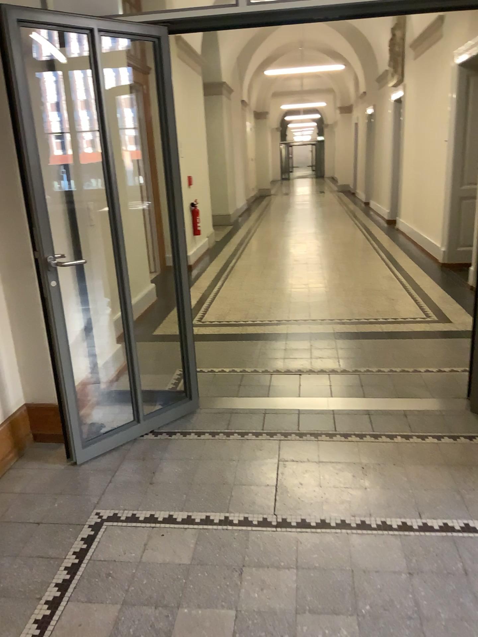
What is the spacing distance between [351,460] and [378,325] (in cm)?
214

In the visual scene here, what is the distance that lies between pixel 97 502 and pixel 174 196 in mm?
1561

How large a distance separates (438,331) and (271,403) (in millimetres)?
1837

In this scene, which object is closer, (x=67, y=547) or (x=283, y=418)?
(x=67, y=547)

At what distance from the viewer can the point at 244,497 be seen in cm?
236

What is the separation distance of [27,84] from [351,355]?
9.00ft

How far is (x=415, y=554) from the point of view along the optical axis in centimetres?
198

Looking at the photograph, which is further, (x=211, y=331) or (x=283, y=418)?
(x=211, y=331)

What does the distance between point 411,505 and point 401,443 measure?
1.69 feet

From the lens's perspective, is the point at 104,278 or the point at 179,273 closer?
the point at 179,273

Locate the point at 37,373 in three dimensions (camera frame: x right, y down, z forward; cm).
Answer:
(-110, 34, 290)

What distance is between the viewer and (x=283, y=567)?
195 cm

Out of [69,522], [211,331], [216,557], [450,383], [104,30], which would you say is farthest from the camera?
[211,331]

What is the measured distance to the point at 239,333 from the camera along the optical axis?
4.52 m

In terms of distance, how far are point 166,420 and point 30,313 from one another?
0.96m

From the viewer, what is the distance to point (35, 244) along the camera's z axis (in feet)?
7.72

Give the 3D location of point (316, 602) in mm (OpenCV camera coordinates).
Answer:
(266, 989, 1800)

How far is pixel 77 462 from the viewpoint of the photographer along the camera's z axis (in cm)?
269

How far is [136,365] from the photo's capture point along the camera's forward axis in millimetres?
2928

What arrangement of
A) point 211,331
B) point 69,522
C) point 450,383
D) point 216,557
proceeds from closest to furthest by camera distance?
point 216,557 < point 69,522 < point 450,383 < point 211,331

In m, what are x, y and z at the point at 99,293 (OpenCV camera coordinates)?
(-0.92, -0.12, 3.53)

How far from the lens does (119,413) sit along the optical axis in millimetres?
3111

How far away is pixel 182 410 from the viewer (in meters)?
3.13
